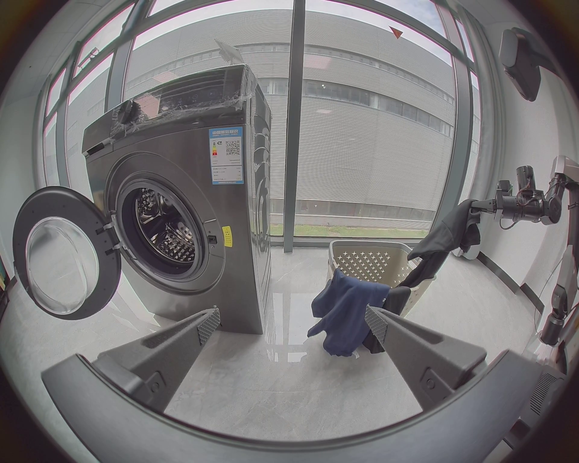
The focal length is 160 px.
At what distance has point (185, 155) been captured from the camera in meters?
0.270

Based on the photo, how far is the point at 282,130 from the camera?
87.8cm

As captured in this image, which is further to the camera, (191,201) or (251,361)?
(251,361)

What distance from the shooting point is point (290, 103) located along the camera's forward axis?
728 millimetres

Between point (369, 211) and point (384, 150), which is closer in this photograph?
point (384, 150)

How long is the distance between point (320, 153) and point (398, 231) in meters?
1.042

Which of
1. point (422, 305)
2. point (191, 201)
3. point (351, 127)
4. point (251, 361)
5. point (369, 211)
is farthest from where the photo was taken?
point (369, 211)

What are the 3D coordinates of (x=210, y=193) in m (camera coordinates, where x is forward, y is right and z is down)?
(0.311, -0.171, -0.082)

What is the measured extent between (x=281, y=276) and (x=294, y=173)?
2.081 feet

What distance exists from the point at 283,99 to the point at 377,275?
1.149m

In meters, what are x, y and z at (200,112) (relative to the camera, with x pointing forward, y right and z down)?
(0.228, -0.171, -0.228)

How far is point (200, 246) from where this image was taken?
0.378 meters

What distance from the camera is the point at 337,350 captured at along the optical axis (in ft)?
1.556

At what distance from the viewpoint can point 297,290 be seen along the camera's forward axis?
84.4cm

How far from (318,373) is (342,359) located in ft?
0.370

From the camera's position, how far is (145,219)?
0.530 metres

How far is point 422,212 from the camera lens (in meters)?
1.221

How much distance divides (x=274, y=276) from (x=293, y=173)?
2.103ft

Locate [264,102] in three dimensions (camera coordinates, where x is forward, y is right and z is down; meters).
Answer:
(0.375, -0.074, -0.380)

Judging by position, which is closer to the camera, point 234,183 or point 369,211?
point 234,183

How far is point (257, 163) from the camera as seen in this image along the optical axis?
36.7cm

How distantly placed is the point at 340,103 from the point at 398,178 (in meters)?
0.721

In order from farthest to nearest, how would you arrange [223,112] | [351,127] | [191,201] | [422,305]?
[351,127] > [422,305] > [191,201] > [223,112]
